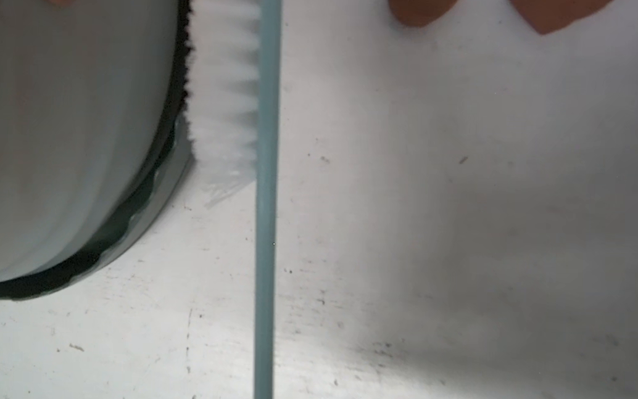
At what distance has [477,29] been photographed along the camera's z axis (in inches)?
5.43

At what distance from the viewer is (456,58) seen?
14.0 cm

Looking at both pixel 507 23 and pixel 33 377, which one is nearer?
pixel 507 23

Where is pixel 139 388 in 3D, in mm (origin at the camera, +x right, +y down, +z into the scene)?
(-81, 79, 174)

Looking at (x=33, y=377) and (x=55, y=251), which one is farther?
(x=33, y=377)

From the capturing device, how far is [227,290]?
16.2cm

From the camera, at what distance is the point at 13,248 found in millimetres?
109

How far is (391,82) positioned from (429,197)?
0.122 feet

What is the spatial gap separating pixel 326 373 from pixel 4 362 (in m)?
0.177

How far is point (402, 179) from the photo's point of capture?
0.144 m

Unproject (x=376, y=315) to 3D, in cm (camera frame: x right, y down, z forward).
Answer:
(1.8, 3.7, 14.8)

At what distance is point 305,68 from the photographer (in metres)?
0.151

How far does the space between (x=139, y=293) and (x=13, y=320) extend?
87 millimetres

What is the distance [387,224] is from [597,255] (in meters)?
0.057

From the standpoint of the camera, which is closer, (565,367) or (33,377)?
(565,367)

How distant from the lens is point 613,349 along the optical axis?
0.132m

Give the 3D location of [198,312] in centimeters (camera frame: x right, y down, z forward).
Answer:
(-5.0, 4.4, 16.5)

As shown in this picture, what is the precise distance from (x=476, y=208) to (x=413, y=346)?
4.7 cm

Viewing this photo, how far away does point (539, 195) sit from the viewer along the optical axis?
0.444 ft

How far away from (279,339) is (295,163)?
0.062 meters

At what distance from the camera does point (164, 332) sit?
16.9 centimetres
